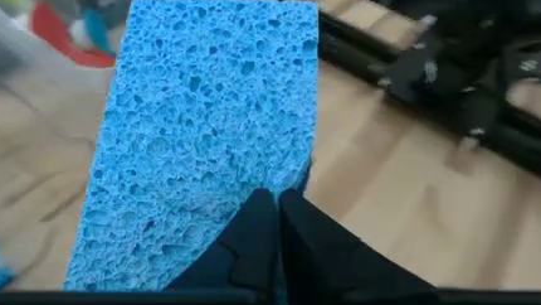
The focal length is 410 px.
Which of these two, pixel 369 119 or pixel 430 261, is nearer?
pixel 430 261

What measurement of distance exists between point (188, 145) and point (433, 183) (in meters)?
0.350

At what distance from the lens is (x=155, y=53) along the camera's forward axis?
0.125m

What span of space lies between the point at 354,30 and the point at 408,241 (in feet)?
0.984

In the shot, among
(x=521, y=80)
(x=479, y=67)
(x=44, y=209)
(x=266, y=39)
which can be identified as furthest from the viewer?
(x=521, y=80)

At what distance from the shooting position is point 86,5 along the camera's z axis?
1.461ft

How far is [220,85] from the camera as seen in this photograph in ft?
0.398

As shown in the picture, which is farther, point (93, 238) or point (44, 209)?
point (44, 209)

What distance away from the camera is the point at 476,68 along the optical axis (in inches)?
16.82

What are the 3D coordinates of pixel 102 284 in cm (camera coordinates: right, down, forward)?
(-4.2, 3.3, 10.0)

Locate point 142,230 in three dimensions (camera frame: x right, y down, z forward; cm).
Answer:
(-3.4, 2.0, 10.5)

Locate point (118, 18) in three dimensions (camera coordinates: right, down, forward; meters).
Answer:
(-0.185, -0.164, 0.479)

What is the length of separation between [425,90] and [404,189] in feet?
0.417

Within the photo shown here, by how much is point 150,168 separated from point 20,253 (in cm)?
24.4

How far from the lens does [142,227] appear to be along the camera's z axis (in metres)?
0.106

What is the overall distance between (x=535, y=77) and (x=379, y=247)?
382 millimetres

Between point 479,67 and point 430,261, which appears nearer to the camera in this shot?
point 430,261

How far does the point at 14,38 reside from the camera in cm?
22.5

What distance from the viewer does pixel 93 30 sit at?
442 millimetres

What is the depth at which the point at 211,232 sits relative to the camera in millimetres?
105

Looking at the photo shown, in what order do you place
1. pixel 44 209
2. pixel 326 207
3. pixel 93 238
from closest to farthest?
pixel 93 238 < pixel 44 209 < pixel 326 207

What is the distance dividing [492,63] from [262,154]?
0.403 meters

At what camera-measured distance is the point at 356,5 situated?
63.0cm
